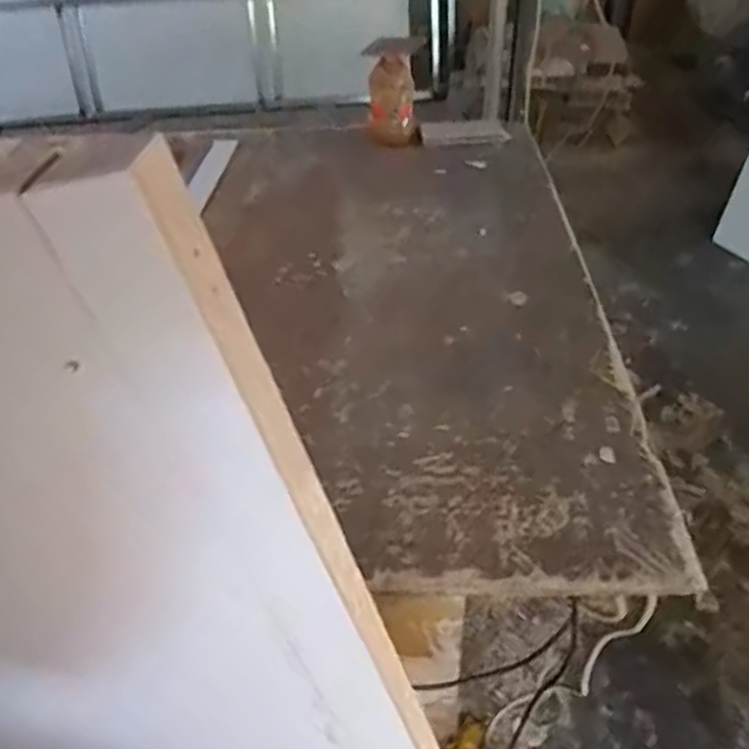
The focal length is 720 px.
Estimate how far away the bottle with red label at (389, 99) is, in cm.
150.1
